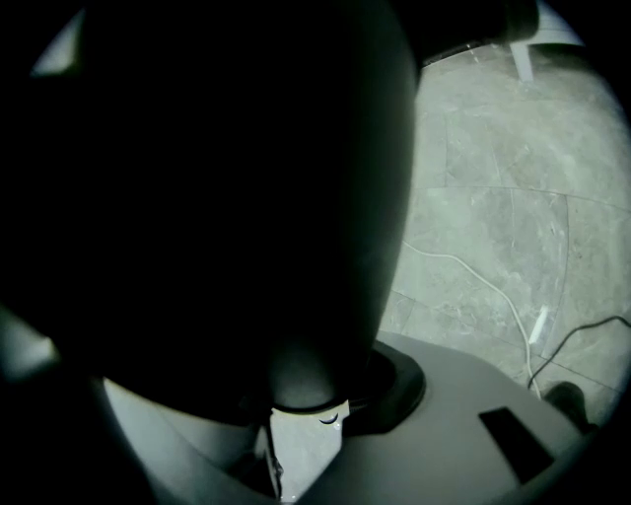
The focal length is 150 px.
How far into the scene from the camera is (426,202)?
1.455 ft

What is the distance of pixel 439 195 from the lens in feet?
1.33

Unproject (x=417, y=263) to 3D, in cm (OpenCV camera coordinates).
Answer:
(33.1, 3.6, 43.8)

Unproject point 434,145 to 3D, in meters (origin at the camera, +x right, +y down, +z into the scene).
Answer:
(0.463, -0.423, 0.423)

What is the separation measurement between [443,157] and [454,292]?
0.47 metres

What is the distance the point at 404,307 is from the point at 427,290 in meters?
0.09

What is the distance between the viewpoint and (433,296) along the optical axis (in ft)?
1.22

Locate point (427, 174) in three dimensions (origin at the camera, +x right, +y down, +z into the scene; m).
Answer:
(0.413, -0.294, 0.447)

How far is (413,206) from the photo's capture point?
48.5cm

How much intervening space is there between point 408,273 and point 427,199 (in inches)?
10.58

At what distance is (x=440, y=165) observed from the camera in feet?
1.32

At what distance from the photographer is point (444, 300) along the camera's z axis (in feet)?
1.12

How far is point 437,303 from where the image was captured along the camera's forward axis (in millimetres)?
356

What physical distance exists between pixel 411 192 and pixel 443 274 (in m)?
0.32

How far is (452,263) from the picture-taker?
0.34 metres

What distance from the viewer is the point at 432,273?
390mm
